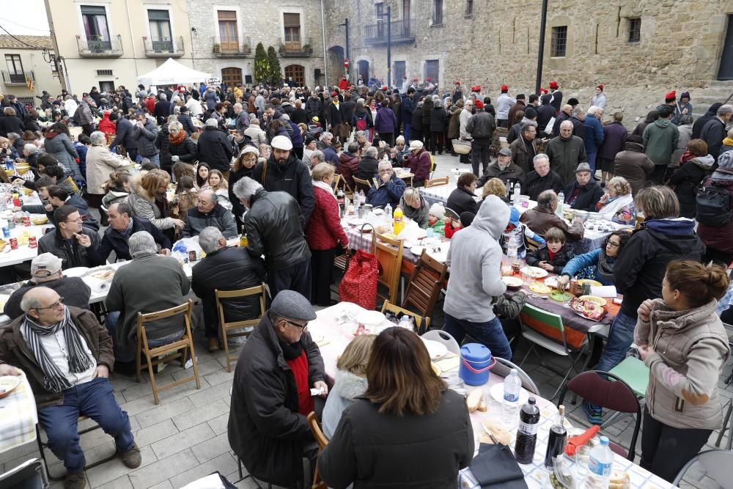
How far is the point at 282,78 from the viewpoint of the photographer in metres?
28.4

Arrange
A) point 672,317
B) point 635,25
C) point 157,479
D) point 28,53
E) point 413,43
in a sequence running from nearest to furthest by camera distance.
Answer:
1. point 672,317
2. point 157,479
3. point 635,25
4. point 413,43
5. point 28,53

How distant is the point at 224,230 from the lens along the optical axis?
5.52 m

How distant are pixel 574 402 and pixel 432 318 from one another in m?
1.72

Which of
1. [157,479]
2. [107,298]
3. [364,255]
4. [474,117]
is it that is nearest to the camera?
[157,479]

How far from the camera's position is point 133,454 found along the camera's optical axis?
3410 mm

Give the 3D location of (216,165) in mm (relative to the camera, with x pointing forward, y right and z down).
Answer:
(8094, -2481, -1310)

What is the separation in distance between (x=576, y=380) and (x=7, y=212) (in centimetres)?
685

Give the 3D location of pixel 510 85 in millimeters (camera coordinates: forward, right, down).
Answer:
(18344, 5402, -5966)

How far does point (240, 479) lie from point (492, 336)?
2.01 m

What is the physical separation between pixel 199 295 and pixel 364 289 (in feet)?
5.26

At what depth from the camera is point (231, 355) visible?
4.71 metres

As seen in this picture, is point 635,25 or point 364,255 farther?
point 635,25

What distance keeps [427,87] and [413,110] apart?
5699mm

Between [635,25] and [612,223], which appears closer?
[612,223]

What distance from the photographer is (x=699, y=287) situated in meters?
2.35

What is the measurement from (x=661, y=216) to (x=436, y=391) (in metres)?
2.56

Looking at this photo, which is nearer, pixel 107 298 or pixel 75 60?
pixel 107 298

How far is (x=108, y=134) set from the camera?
12.9m

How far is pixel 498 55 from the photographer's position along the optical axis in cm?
1862

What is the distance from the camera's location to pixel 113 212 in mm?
4730

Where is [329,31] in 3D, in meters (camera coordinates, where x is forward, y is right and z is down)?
(30.12, -2.28, -13.09)

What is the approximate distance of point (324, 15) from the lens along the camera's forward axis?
1189 inches
